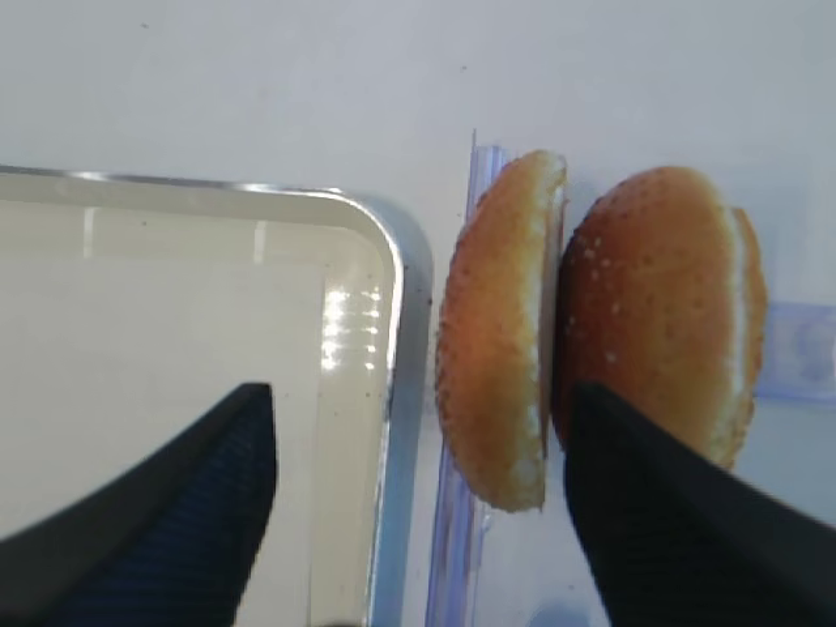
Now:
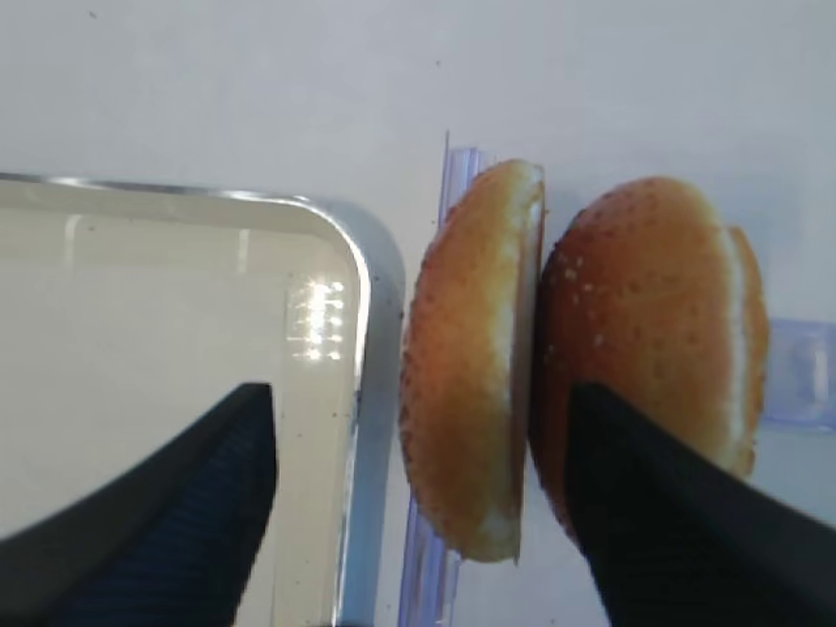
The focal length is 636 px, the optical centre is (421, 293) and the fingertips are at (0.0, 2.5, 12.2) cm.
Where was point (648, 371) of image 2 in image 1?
[659, 332]
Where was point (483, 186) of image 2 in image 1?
[512, 172]
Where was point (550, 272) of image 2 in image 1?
[570, 254]
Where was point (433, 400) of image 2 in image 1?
[469, 360]
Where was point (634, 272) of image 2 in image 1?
[647, 247]
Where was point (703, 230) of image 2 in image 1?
[708, 210]
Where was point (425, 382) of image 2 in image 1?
[461, 345]
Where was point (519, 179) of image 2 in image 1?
[544, 166]
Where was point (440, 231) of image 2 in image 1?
[472, 216]
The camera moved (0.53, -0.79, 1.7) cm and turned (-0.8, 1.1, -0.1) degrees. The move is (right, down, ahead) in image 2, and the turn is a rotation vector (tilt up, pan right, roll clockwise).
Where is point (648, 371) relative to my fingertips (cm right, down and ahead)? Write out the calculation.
In image 1: (659, 332)
Lens distortion: small
With the camera's turn undone = (659, 332) rotated by (0.8, -1.1, 0.1) degrees = (645, 323)
Parallax in y = 323 - 371 = -48 px
Pixels from centre = 323 - 293 = 30 px
Depth = (focal length · move down - pixels from centre · move ahead) / parallax = (636 · (-0.79) - 30 · 1.7) / (-48) = (-502.44 - 51) / (-48) = -553.44 / (-48) = 11.5 cm
Right of the camera = (x - centre x) · depth / focal length = (648 - 421) · 11.5 / 636 = 4.1 cm
Down from the camera = (y - centre y) · depth / focal length = (371 - 293) · 11.5 / 636 = 1.4 cm
Offset = (right, down, depth) - fingertips = (4.1, 1.4, 11.5) - (0.0, 2.5, 12.2) = (4.1, -1.1, -0.7) cm
Would the fingertips close on that exact spot? maybe
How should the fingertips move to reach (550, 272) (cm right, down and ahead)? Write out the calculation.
In image 1: (570, 254)
Lens distortion: small
With the camera's turn undone = (570, 254) rotated by (0.8, -1.1, 0.1) degrees = (557, 246)
Parallax in y = 246 - 272 = -26 px
Pixels from centre = 246 - 293 = -47 px
Depth = (focal length · move down - pixels from centre · move ahead) / parallax = (636 · (-0.79) - (-47) · 1.7) / (-26) = (-502.44 - (-79.9)) / (-26) = -422.54 / (-26) = 16.3 cm
Right of the camera = (x - centre x) · depth / focal length = (550 - 421) · 16.3 / 636 = 3.3 cm
Down from the camera = (y - centre y) · depth / focal length = (272 - 293) · 16.3 / 636 = -0.5 cm
Offset = (right, down, depth) - fingertips = (3.3, -0.5, 16.3) - (0.0, 2.5, 12.2) = (3.3, -3.0, 4.1) cm
Would the fingertips close on that exact spot? no
